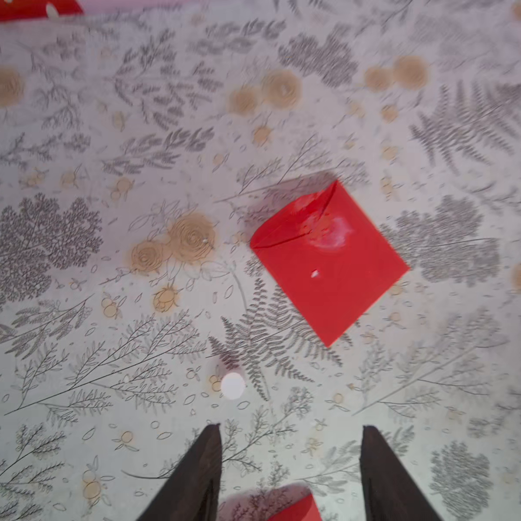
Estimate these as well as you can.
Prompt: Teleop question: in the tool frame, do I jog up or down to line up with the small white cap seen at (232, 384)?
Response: Down.

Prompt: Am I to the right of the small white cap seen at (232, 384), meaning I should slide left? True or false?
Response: True.

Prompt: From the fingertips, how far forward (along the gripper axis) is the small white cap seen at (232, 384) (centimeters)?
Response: 10.9 centimeters.

